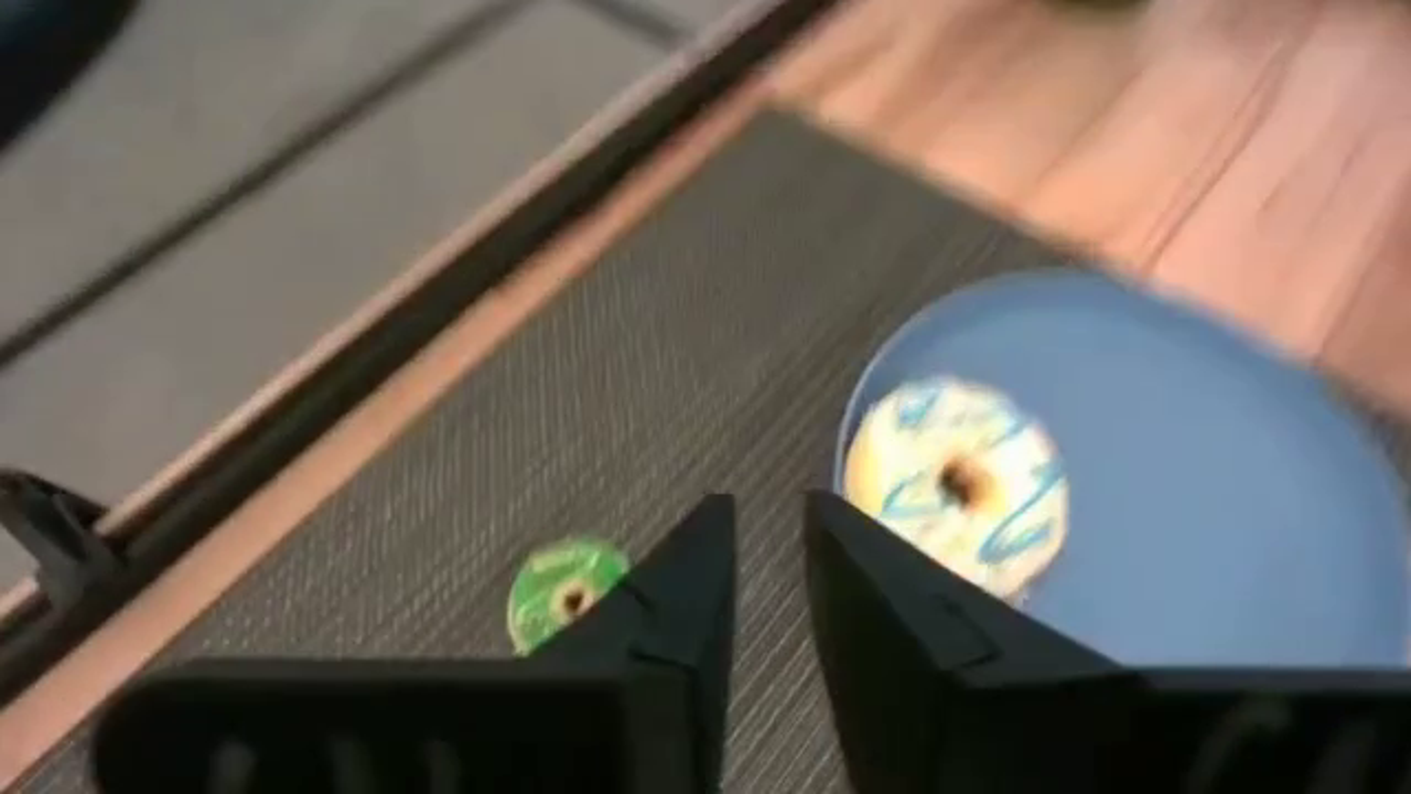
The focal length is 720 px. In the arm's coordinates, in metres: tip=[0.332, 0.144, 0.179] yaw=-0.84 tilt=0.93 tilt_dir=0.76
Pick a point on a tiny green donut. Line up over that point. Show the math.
Tiny green donut: at (569, 572)
Spot straight below the gripper: (760, 725)
Error right in the image ≈ -0.071 m
Error up in the image ≈ 0.051 m
Image right, in the arm's axes = (cos(yaw), sin(yaw)) = (cos(-0.84), sin(-0.84)) = (0.667, -0.745)
Image up, in the arm's axes = (-sin(yaw), cos(yaw)) = (0.745, 0.667)
Move = error right * image right + error up * image up = -0.071 * (0.667, -0.745) + 0.051 * (0.745, 0.667) = (-0.009, 0.087) m
New position = tip + move = (0.332, 0.144) + (-0.009, 0.087) = (0.323, 0.231) m
Distance to move = sqrt((-0.009)^2 + 0.087^2) = 0.087 m
Already lined up (within 0.02 m)? 0.087 >= 0.02, so no
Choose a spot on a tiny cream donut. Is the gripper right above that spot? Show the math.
Tiny cream donut: at (953, 475)
Spot straight below the gripper: (760, 725)
Error right in the image ≈ 0.072 m
Error up in the image ≈ 0.076 m
Image right, in the arm's axes = (cos(yaw), sin(yaw)) = (cos(-0.84), sin(-0.84)) = (0.667, -0.745)
Image up, in the arm's axes = (-sin(yaw), cos(yaw)) = (0.745, 0.667)
Move = error right * image right + error up * image up = 0.072 * (0.667, -0.745) + 0.076 * (0.745, 0.667) = (0.105, -0.003) m
New position = tip + move = (0.332, 0.144) + (0.105, -0.003) = (0.437, 0.141) m
Distance to move = sqrt(0.105^2 + (-0.003)^2) = 0.105 m
Lined up (within 0.02 m)? 0.105 >= 0.02, so no
